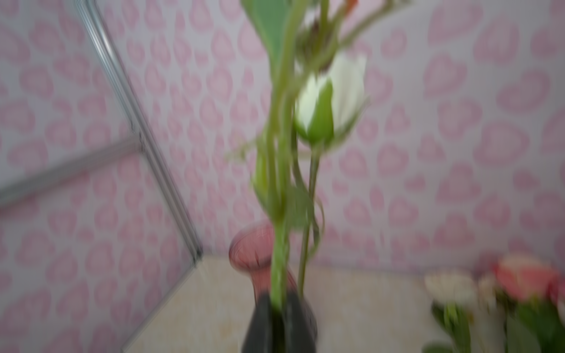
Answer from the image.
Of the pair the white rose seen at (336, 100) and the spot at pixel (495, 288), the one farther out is the spot at pixel (495, 288).
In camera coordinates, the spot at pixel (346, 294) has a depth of 21 inches.
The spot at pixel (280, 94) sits 3 inches from the camera.
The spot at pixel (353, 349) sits 17 inches from the camera.
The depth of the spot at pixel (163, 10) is 21 inches.
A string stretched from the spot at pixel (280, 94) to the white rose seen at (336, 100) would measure 4 inches.
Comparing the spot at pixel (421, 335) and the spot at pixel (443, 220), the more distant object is the spot at pixel (443, 220).
